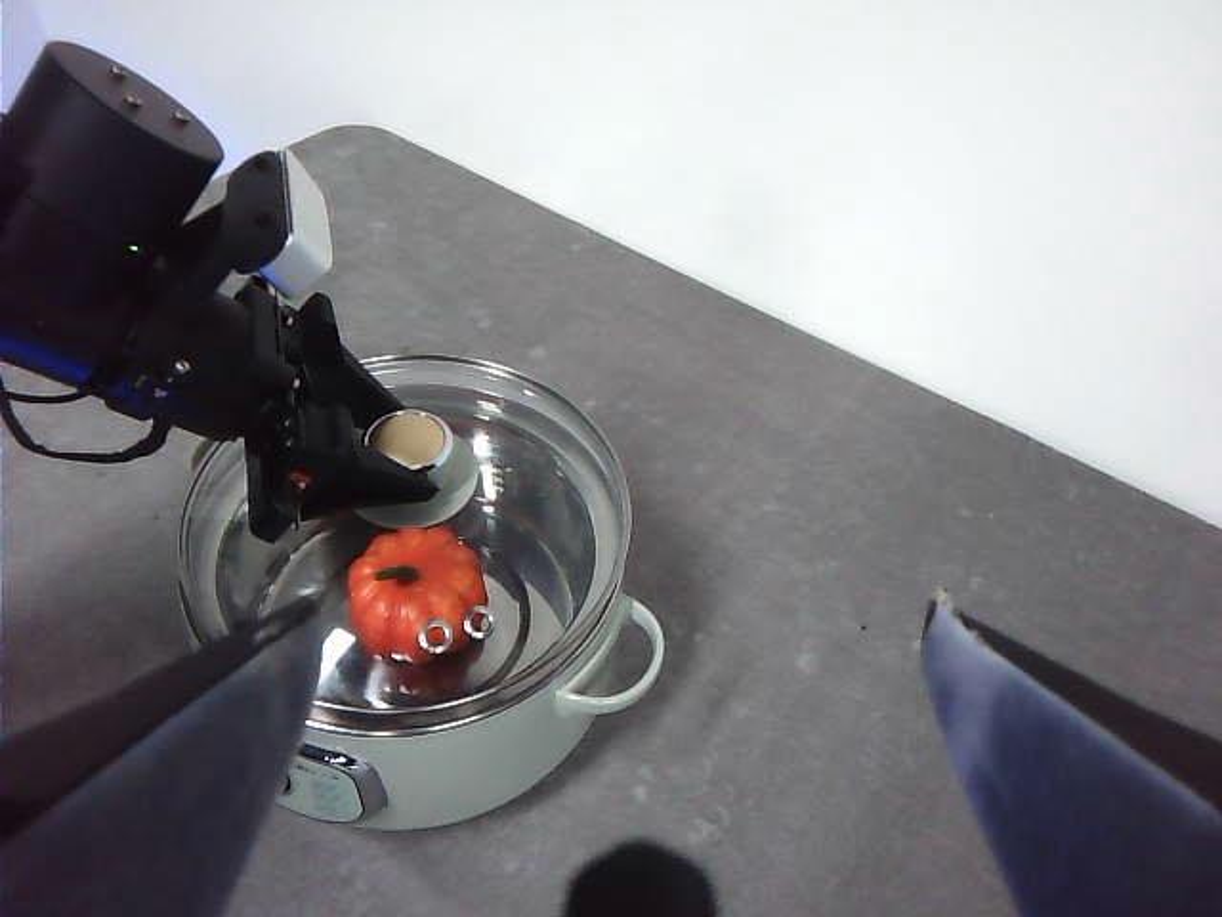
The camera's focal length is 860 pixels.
width of the pumpkin in scene = 7.9 centimetres
distance the pumpkin located at column 415, row 591 to the table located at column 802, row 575 = 30.7 centimetres
